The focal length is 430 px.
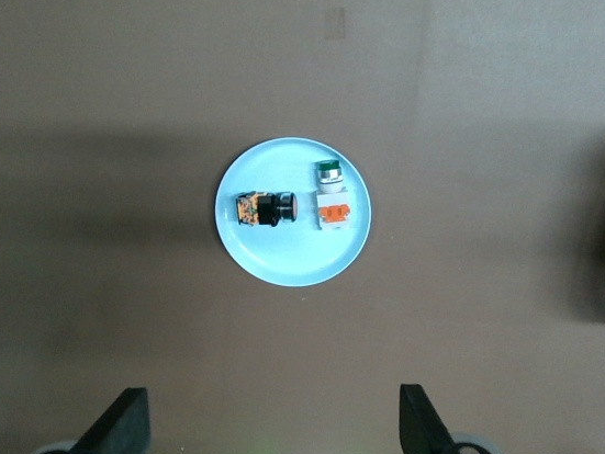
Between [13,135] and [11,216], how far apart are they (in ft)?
0.34

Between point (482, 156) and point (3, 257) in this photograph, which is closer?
point (482, 156)

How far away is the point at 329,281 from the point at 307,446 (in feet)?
0.92

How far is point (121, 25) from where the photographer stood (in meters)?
0.46

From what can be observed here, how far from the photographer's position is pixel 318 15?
0.45 metres

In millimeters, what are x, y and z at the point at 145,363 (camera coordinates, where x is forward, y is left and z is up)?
(598, 223, -194)

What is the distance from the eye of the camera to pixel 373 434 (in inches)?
24.57

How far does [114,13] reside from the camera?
1.496 ft

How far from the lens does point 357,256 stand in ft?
1.75

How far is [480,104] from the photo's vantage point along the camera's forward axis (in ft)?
1.55

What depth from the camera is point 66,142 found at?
19.75 inches

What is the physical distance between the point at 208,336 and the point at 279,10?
16.26 inches

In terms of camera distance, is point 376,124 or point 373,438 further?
point 373,438

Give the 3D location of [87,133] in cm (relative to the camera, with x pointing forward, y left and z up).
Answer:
(49.8, 25.2, 11.0)

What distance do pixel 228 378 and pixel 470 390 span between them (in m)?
0.34

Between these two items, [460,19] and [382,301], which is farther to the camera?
[382,301]

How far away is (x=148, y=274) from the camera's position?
55.3 cm

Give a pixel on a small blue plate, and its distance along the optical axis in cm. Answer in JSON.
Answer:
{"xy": [290, 261], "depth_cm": 53.7}

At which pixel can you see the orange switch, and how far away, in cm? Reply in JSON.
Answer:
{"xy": [268, 210], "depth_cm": 48.7}
